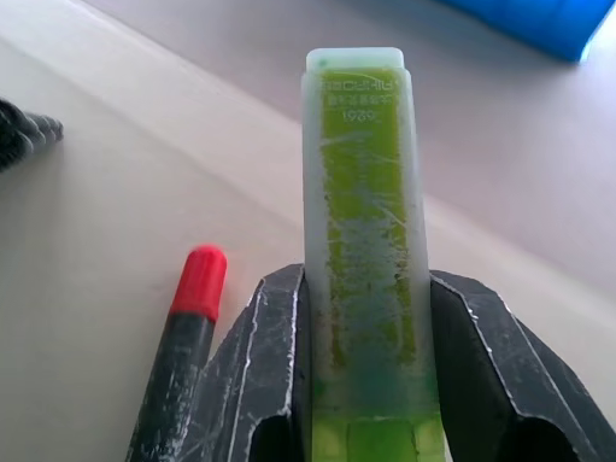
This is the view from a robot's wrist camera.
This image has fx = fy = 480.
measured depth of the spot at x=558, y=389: 0.06 m
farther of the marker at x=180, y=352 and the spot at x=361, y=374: the marker at x=180, y=352
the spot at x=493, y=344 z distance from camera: 0.07 m
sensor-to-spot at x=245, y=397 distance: 0.06 m
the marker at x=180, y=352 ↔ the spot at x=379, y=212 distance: 0.10 m
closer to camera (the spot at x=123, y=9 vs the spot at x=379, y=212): the spot at x=379, y=212
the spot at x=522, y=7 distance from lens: 0.34 m
